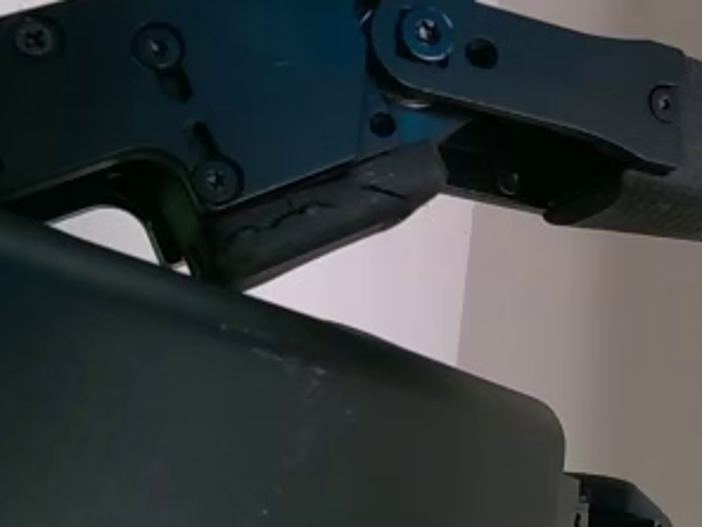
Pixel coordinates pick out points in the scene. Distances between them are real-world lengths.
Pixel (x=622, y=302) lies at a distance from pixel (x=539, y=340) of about 0.065 m.
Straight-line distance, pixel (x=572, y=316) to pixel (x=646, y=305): 0.053 m.
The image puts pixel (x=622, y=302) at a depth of 0.644 m.
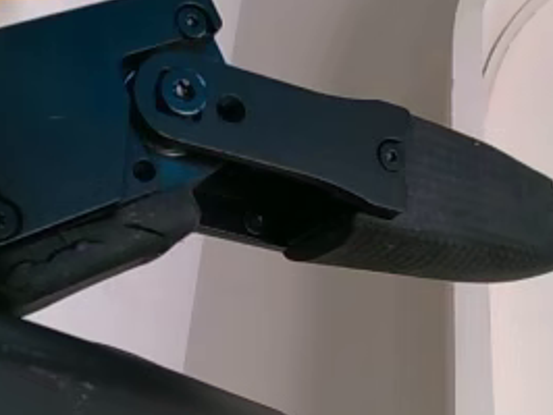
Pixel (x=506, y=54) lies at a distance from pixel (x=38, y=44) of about 0.696 m.
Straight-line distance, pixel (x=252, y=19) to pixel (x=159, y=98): 0.764 m.
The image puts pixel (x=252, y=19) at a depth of 0.826 m.
